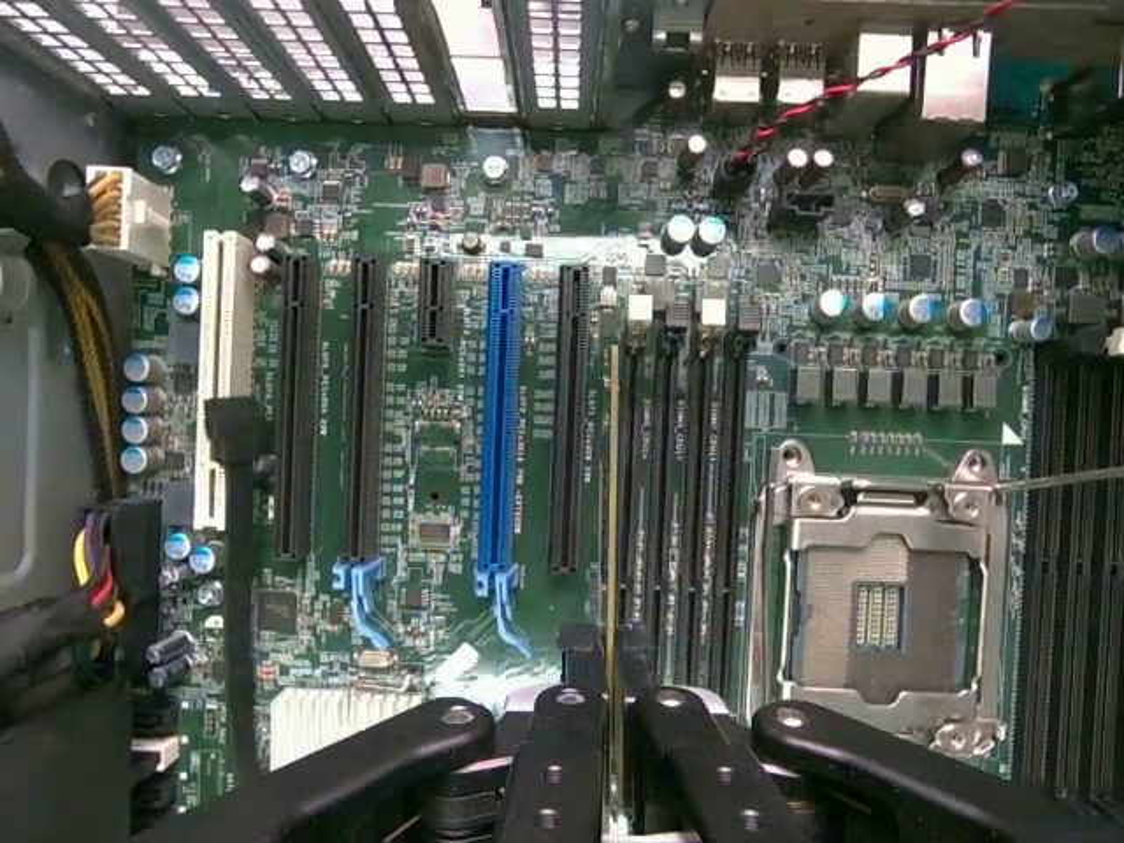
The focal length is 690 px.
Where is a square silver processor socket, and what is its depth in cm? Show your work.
Position in the image: (877, 606)
Opposite edges: (781, 597), (1003, 600)
Size in the image = √((1003 - 781)² + (600 - 597)²) = 222 px
Physical size ≈ 6.7 cm
Depth = focal length · physical size / size in the image = 690 · 6.7 / 222 = 20.8 cm
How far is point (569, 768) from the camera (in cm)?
8.5
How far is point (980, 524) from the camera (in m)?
0.20
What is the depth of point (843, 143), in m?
0.21
